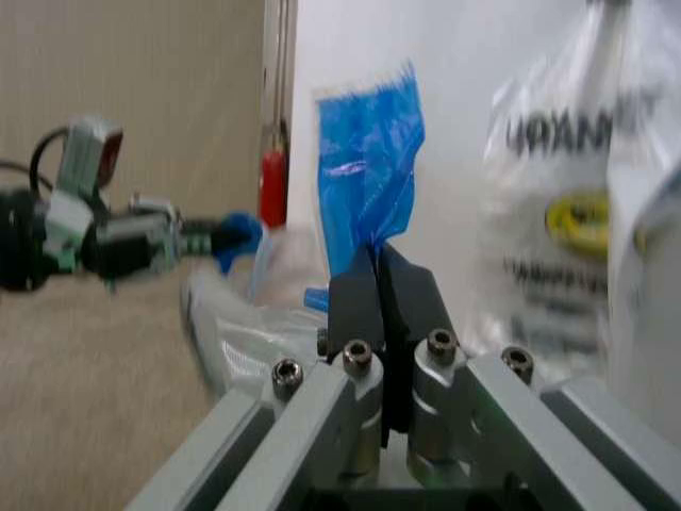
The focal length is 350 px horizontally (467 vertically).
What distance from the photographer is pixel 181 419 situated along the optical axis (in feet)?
2.192

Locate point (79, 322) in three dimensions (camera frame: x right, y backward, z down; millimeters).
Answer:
(-730, -976, 136)

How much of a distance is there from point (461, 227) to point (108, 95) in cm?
205.6

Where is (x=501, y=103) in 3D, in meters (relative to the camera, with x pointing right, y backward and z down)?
(0.238, -0.493, -0.166)

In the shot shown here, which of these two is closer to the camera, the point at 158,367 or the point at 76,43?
the point at 158,367

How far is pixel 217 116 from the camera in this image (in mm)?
2187

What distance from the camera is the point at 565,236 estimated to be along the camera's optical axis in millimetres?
422

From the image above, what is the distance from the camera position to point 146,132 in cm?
200.6

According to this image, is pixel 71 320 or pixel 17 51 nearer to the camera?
pixel 71 320

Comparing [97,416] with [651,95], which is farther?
[97,416]

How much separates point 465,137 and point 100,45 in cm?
205.0

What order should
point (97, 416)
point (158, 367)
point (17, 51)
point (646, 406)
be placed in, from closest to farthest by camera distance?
point (646, 406), point (97, 416), point (158, 367), point (17, 51)

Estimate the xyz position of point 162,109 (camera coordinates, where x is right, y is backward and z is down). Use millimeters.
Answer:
(-1021, -2023, -657)

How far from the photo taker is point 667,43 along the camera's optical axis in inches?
12.35

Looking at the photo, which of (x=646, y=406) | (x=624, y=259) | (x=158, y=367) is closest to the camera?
(x=624, y=259)

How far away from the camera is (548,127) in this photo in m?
0.432

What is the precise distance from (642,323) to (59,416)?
909mm

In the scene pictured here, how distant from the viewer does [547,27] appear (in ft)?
1.478

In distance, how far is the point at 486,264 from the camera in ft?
1.683

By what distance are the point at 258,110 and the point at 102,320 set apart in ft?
5.168

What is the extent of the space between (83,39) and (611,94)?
7.382ft

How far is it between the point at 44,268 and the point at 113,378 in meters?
0.569

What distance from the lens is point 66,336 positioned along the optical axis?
2.935 ft
